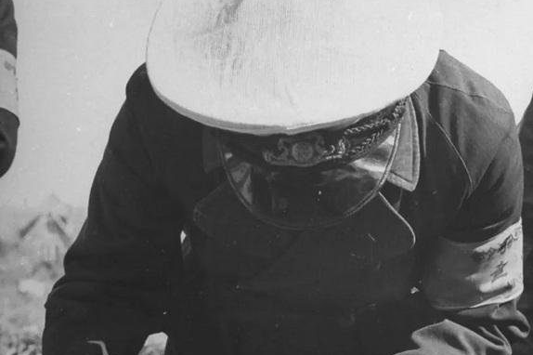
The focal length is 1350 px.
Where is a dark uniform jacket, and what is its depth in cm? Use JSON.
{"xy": [296, 280], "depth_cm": 154.8}
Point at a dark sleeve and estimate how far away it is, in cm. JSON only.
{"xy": [111, 272], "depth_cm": 157.8}
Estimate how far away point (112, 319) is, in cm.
156.5
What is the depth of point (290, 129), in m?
1.322
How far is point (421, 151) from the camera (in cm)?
151.6
